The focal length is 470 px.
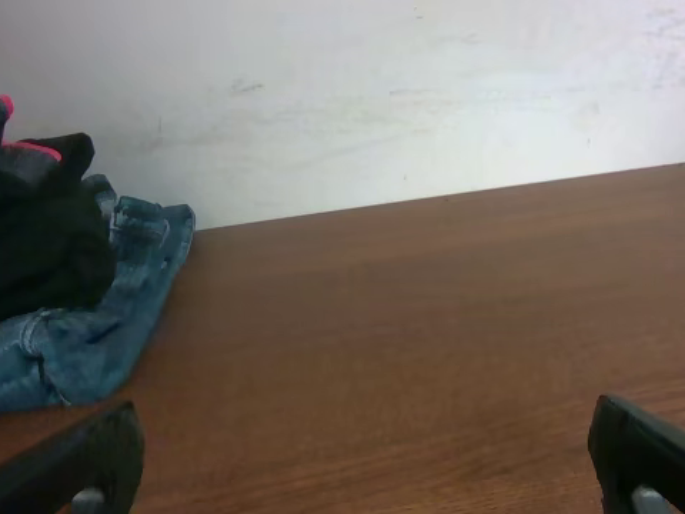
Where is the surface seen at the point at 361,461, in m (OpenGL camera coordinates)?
(0.013, -0.130, -0.293)

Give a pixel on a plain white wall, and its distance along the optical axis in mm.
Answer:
(411, 86), 573 mm

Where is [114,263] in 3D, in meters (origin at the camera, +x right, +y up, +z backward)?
(-0.190, -0.006, -0.400)

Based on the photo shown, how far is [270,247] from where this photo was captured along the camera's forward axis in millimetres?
572

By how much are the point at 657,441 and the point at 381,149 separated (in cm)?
56.3

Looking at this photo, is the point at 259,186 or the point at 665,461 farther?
the point at 259,186

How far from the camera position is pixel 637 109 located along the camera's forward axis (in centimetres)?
61.2

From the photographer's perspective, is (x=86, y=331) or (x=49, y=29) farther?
(x=49, y=29)

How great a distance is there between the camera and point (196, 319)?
18.02 inches

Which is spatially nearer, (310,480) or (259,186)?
(310,480)

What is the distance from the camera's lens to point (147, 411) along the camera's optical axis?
356 mm

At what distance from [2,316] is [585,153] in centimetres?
68.9

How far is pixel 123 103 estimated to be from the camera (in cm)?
55.7

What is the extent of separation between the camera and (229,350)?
0.409m

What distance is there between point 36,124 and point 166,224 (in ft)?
0.688

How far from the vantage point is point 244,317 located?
45.0 cm

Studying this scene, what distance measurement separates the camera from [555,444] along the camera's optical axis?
0.929 feet

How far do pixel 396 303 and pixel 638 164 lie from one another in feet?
1.550
